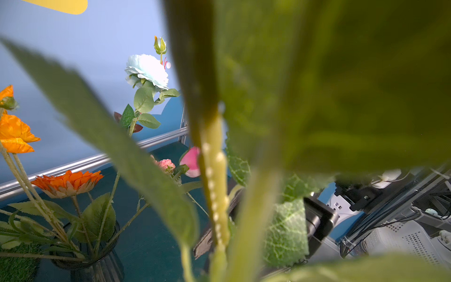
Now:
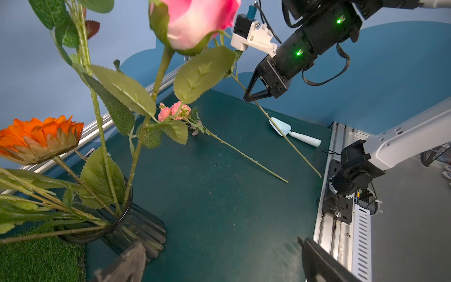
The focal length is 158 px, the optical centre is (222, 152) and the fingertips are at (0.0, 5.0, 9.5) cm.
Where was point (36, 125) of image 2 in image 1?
[79, 176]
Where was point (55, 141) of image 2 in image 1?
[84, 187]
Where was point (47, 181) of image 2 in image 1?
[60, 213]
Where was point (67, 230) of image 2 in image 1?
[58, 256]
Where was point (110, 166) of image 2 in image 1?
[109, 210]
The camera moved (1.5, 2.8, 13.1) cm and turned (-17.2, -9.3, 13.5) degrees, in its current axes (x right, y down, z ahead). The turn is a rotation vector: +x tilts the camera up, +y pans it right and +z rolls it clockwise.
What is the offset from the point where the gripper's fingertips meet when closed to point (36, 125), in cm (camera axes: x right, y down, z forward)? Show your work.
In image 1: (79, 176)
Lens distortion: small
Corrected for the turn = (79, 176) rotated by (17.2, 9.3, -13.5) degrees = (126, 154)
Shift in x = 126 - 36 = 90 px
Pixels from centre = 126 - 222 = -96 px
Depth = (focal length * move right - pixels from centre * move ahead) / shift = (158 * 1.5 - (-96) * 13.1) / 90 = (237 - (-1257.6)) / 90 = 1494.6 / 90 = 16.6 cm
Right of the camera = (x - centre x) * depth / focal length = (36 - 222) * 16.6 / 158 = -19.5 cm
Down from the camera = (y - centre y) * depth / focal length = (125 - 152) * 16.6 / 158 = -2.8 cm
Offset = (right, down, depth) - fingertips = (-19.5, -2.8, 16.6) - (0.0, 5.0, 9.5) = (-19.5, -7.8, 7.1) cm
Would the fingertips close on that exact spot? no
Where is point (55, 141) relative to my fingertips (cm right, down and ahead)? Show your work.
In image 1: (84, 187)
Lens distortion: small
Corrected for the turn = (84, 187) rotated by (17.2, 9.3, -13.5) degrees = (133, 162)
Shift in x = 133 - 55 = 78 px
Pixels from centre = 133 - 222 = -89 px
Depth = (focal length * move right - pixels from centre * move ahead) / shift = (158 * 1.5 - (-89) * 13.1) / 78 = (237 - (-1165.9)) / 78 = 1402.9 / 78 = 18.0 cm
Right of the camera = (x - centre x) * depth / focal length = (55 - 222) * 18.0 / 158 = -19.0 cm
Down from the camera = (y - centre y) * depth / focal length = (141 - 152) * 18.0 / 158 = -1.3 cm
Offset = (right, down, depth) - fingertips = (-19.0, -1.3, 18.0) - (0.0, 5.0, 9.5) = (-19.0, -6.3, 8.5) cm
Would the fingertips close on that exact spot? no
